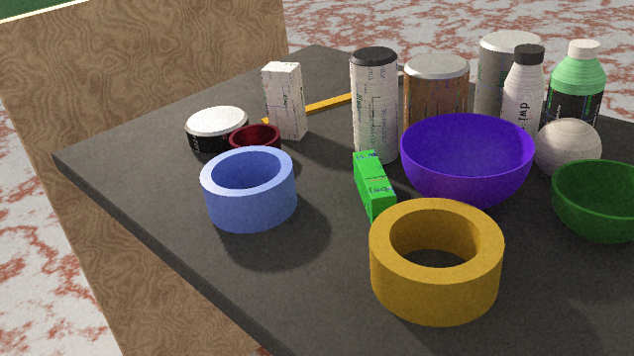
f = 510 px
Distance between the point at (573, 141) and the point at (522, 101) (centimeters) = 6.9
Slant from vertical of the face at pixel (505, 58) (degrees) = 0
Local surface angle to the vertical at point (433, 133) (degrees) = 11
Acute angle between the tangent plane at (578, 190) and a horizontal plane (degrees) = 59
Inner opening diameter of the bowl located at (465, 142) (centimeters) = 12.6
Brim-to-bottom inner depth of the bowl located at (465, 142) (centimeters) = 6.2
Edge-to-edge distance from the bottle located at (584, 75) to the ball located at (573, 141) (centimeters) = 2.1
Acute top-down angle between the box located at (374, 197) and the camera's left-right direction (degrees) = 82
